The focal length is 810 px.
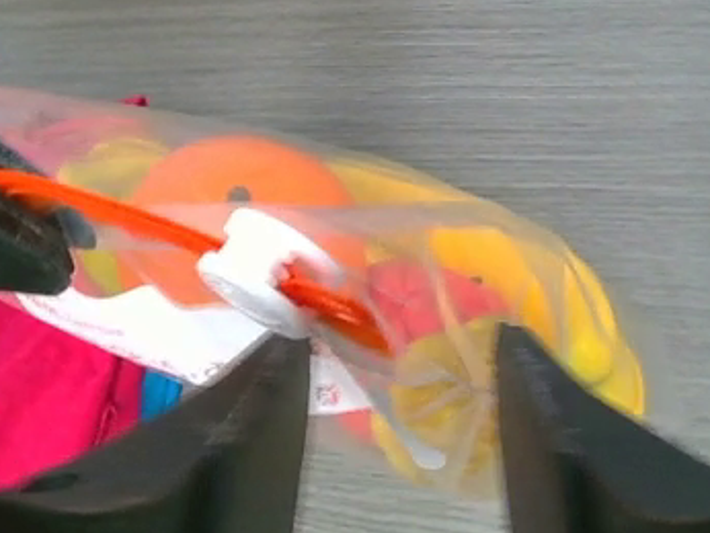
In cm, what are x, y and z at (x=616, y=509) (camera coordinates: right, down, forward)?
(2.1, 2.0, 6.3)

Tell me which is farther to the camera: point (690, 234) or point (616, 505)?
point (690, 234)

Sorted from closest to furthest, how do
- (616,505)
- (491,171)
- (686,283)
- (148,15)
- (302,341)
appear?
(616,505) → (302,341) → (686,283) → (491,171) → (148,15)

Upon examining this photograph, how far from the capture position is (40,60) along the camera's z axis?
0.471 meters

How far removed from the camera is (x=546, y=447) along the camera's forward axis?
0.089 m

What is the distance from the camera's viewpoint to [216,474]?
8.2 cm

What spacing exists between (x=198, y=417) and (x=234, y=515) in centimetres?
1.4

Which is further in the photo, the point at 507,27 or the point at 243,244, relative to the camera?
the point at 507,27

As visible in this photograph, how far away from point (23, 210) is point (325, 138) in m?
0.273

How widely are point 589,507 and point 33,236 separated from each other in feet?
0.346

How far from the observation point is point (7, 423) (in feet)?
1.195

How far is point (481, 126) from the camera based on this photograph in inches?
15.05

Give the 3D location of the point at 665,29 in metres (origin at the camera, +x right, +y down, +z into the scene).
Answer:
(0.148, -0.113, 0.368)

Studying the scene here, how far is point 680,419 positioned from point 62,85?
1.208 ft

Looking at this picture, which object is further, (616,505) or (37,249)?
(37,249)

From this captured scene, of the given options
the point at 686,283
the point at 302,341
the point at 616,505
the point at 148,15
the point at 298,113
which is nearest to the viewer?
the point at 616,505

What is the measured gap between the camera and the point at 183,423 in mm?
96

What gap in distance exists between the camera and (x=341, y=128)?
40.3 cm

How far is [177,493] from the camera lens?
0.071 meters

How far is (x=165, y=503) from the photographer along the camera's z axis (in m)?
0.067

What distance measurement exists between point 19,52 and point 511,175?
11.80 inches

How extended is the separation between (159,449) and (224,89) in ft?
1.194

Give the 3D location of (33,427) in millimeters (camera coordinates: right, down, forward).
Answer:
(-139, 70, 361)
